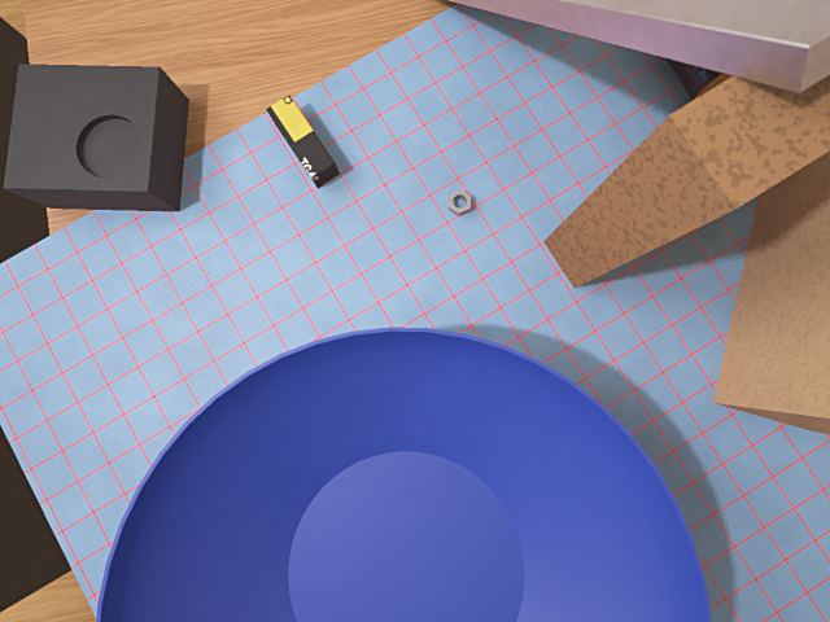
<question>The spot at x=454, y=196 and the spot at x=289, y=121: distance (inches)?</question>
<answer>4.1</answer>
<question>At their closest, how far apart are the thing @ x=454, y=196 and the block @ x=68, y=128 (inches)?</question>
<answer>6.4</answer>
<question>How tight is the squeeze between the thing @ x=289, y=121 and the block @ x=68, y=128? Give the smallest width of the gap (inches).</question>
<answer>2.1</answer>
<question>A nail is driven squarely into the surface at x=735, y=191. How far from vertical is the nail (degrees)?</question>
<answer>0</answer>
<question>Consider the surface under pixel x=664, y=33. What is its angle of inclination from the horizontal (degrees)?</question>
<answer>90</answer>
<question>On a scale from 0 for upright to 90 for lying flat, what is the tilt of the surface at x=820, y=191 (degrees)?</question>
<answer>0</answer>
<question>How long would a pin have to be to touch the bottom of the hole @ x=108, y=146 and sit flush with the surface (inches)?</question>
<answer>0.2</answer>
